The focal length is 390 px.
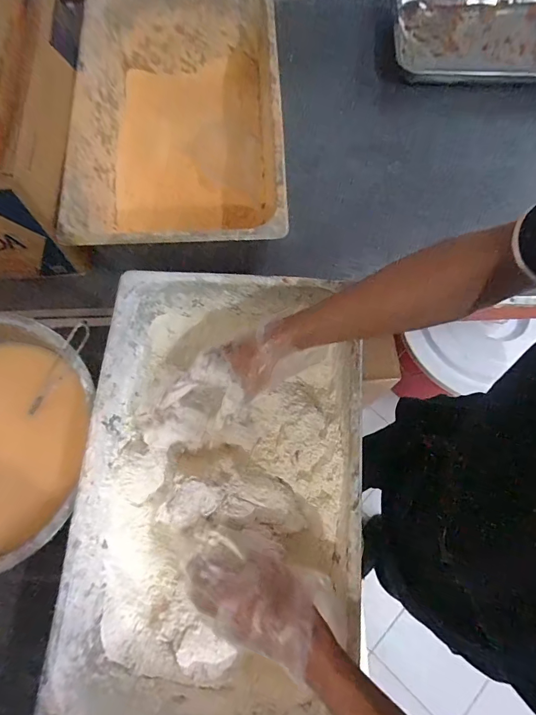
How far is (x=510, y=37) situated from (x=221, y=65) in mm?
619

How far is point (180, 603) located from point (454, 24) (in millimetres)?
1226

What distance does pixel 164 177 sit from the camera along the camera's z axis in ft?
2.604

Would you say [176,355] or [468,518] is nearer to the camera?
[468,518]

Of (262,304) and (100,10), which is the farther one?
(100,10)

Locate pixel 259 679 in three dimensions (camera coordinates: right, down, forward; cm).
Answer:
(-1.1, 40.2, 46.6)

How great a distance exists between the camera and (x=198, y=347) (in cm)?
62.0

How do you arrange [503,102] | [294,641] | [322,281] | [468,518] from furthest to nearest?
[503,102]
[322,281]
[468,518]
[294,641]

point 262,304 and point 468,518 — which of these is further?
point 262,304

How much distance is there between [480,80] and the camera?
0.810m

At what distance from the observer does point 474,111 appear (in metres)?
0.842

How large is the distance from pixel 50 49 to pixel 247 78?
375 mm

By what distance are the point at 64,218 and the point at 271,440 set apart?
435mm

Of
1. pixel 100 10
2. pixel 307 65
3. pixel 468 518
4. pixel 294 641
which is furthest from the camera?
pixel 307 65

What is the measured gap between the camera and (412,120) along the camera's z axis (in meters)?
0.849

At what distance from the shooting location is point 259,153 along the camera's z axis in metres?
0.772

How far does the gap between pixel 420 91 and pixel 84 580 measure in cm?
104.0

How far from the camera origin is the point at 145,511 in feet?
1.663

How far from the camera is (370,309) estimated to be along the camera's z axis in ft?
1.399

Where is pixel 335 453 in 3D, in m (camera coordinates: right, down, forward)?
(0.084, 0.122, 0.483)

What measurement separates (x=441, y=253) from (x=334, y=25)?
33.43 inches

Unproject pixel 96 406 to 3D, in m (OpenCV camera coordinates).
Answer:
(-0.212, 0.062, 0.474)

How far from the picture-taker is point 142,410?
524mm
